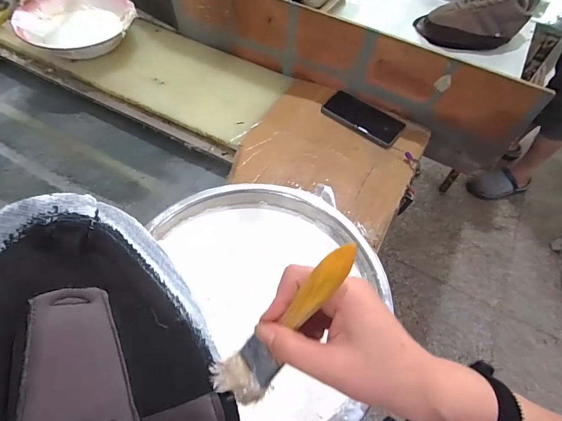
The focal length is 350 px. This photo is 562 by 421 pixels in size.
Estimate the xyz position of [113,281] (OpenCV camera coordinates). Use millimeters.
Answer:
(-128, 54, 266)

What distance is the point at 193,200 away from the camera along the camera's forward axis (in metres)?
0.49

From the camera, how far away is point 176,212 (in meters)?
0.48

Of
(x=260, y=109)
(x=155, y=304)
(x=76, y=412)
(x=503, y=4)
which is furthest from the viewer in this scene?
(x=503, y=4)

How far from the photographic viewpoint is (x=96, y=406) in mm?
231

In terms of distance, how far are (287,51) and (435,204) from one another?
3.765ft

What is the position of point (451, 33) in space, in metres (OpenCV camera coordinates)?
(0.446, -0.463, 0.920)

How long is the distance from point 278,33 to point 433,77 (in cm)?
33.2

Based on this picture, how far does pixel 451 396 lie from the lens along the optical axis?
22.7 centimetres

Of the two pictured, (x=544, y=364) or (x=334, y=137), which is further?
(x=544, y=364)

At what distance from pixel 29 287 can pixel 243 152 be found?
489 mm

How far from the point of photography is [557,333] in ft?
4.46

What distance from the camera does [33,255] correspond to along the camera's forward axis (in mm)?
230

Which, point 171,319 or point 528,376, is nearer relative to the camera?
point 171,319

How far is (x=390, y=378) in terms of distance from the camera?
0.22 m

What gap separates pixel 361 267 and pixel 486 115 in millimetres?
441

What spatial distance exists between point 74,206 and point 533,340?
158.0cm

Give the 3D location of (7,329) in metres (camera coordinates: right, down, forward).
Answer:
(-0.162, 0.070, 0.204)

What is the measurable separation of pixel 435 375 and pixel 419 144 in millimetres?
571

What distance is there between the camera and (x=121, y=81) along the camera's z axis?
0.78 m

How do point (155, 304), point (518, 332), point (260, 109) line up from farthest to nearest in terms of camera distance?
point (518, 332) → point (260, 109) → point (155, 304)

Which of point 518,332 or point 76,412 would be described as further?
point 518,332

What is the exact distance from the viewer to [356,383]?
0.22 m
